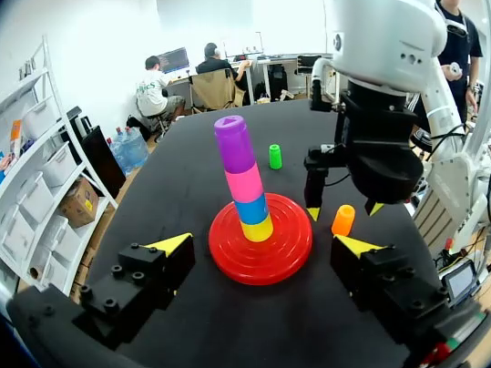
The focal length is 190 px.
Q: Would the green cylinder at pixel (x=274, y=148) need a longer hook than the purple cylinder at pixel (x=231, y=135) to pull it in to the camera?
A: yes
Q: Trimming the picture from its right side, which would disappear sooner: the orange plastic cylinder at pixel (x=345, y=215) or the purple cylinder at pixel (x=231, y=135)?
A: the orange plastic cylinder
Q: Which side edge of the image does the orange plastic cylinder at pixel (x=345, y=215) manage to be nearer to than the purple cylinder at pixel (x=231, y=135), right or left?
A: right
Q: Relative to the green cylinder at pixel (x=274, y=148), does the orange plastic cylinder at pixel (x=345, y=215) belong to the foreground or the background of the shot?
A: the foreground
